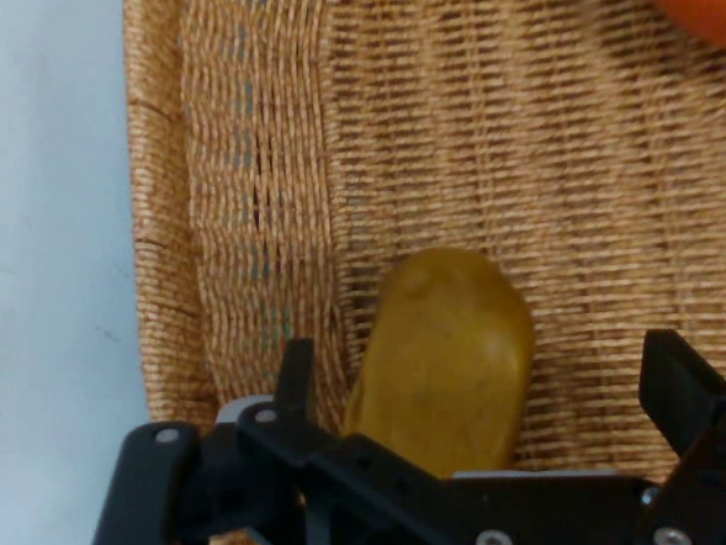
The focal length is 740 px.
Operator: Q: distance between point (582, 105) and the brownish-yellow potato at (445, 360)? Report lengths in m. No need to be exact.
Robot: I get 0.11 m.
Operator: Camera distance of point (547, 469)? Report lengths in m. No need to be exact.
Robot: Estimated at 0.25 m.
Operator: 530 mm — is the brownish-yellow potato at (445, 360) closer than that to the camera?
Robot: yes
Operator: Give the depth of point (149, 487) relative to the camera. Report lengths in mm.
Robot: The depth is 114 mm.
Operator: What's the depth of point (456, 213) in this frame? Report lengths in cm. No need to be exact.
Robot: Close to 27 cm.
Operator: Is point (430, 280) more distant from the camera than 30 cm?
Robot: no
